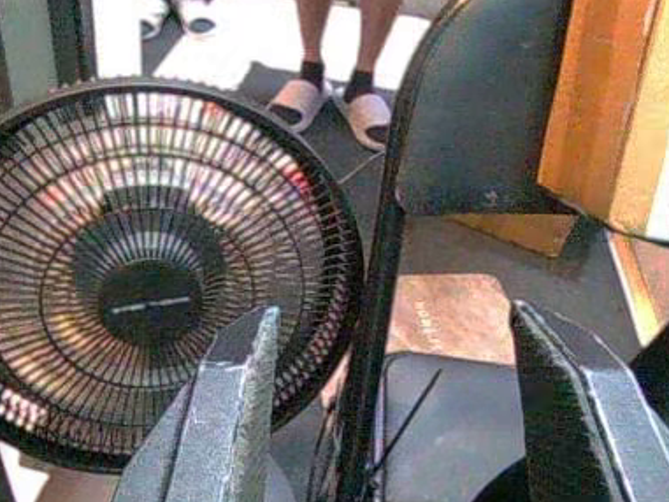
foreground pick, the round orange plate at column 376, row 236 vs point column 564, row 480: Round orange plate not found.
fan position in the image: column 144, row 278
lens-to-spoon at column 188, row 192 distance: No spoon in view.
